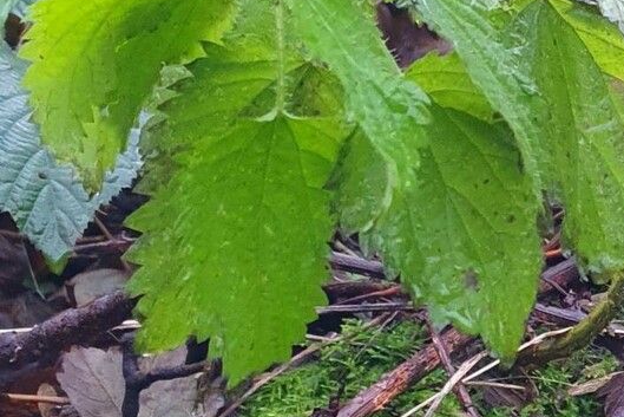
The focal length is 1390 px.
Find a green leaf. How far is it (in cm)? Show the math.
Position in the image: (458, 214)
Opposite edges: (418, 63), (498, 353)
Apparent span = √((498 − 418)² + (353 − 63)²) = 301 px
Physical span ≈ 7.1 cm
Depth = focal length × physical span ÷ apparent span = 1390 × 7.1 ÷ 301 = 32.8 cm
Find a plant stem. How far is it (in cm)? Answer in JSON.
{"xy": [584, 326], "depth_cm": 38.5}
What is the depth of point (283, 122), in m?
0.32
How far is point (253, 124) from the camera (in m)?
0.32
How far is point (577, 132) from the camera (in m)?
0.34
